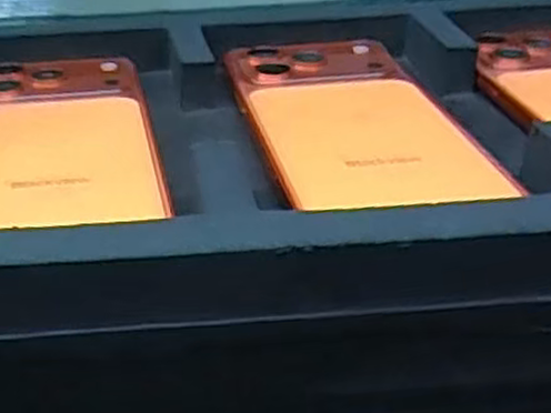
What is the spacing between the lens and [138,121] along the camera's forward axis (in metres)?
0.305

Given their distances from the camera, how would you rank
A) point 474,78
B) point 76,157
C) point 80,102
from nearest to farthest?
point 76,157 < point 80,102 < point 474,78

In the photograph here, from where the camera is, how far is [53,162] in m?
0.272

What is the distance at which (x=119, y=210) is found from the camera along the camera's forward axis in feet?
0.803

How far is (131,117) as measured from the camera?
30.7 centimetres

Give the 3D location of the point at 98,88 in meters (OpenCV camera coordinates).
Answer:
(-0.076, -0.051, 0.335)

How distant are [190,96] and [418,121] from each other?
0.095 m

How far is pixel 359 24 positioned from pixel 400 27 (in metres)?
0.019

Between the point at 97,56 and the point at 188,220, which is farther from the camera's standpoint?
the point at 97,56

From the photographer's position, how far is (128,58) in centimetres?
36.5

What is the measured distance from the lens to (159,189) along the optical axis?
0.257 metres

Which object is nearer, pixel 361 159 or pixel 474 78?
pixel 361 159

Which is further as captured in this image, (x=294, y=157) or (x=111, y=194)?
(x=294, y=157)

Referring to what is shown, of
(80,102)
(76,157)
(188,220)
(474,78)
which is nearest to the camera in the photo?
(188,220)

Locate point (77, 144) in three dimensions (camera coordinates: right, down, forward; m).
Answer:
(-0.073, -0.023, 0.286)

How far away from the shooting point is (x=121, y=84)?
337mm

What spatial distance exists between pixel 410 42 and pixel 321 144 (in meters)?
0.126

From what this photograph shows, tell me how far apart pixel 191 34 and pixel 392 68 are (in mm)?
91

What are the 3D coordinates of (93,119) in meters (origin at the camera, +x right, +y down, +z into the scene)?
(-0.071, -0.034, 0.305)

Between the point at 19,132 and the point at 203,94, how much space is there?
0.270ft

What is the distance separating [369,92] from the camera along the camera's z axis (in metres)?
0.332

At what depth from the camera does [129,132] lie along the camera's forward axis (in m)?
0.295
